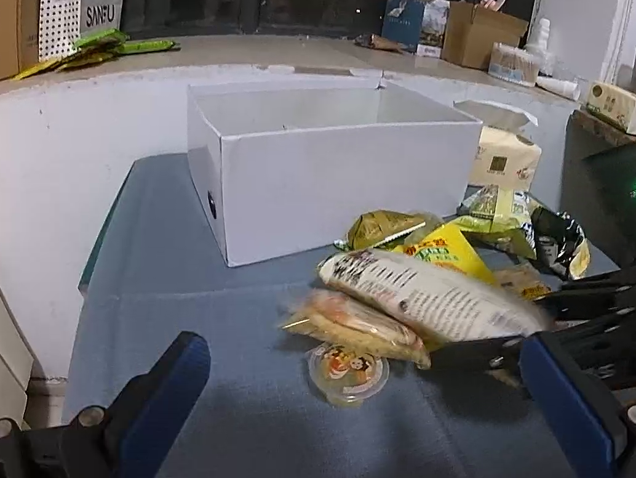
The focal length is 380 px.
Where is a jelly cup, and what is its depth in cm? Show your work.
Location: (347, 368)
Opposite edges: (307, 368), (382, 388)
Size in pixels = sqrt((382 - 307)^2 + (388 - 368)^2) = 78 px
Physical size: about 4.6 cm
Depth = focal length * physical size / size in pixels = 380 * 4.6 / 78 = 22.4 cm
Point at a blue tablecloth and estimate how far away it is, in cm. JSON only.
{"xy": [276, 476], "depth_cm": 17.5}
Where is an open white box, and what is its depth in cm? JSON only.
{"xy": [337, 162], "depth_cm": 32.4}
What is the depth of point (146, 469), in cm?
6.3
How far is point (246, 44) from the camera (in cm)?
70.3
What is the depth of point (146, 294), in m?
0.27
